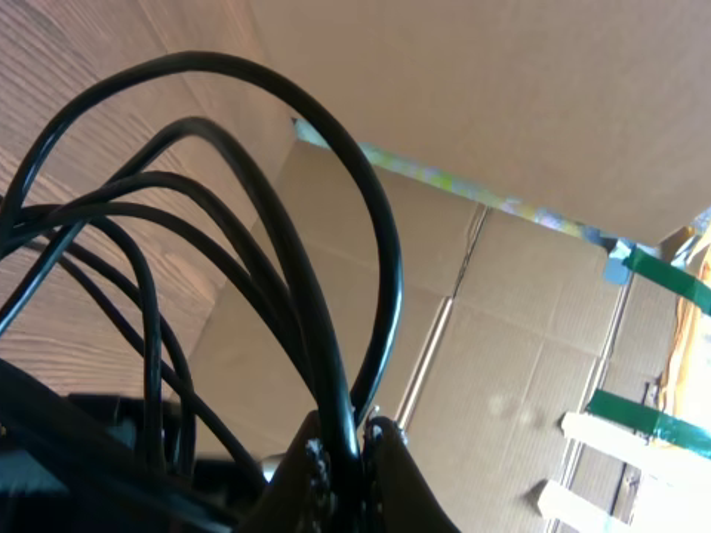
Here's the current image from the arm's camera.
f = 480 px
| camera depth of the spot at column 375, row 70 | 74.8 cm. |
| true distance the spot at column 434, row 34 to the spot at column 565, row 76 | 17.4 cm. |
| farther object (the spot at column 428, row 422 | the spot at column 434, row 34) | The spot at column 428, row 422. |
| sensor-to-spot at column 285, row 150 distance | 104.5 cm. |
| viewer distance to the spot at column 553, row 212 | 92.9 cm. |
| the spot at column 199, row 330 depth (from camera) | 96.3 cm. |
